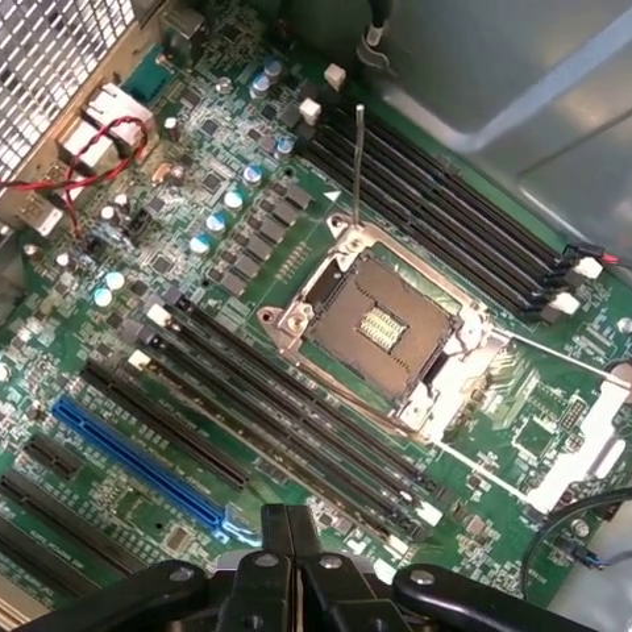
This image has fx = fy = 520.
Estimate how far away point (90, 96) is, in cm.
21.5
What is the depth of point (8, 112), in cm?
17.9
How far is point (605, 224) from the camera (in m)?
0.231
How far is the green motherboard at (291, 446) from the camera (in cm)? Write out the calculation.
Physical span ≈ 27.5 cm
Edge pixels: (25, 278), (517, 589)
Apparent span = √((517 - 25)² + (589 - 278)²) = 582 px
Depth = focal length × physical span / apparent span = 520 × 27.5 / 582 = 24.6 cm
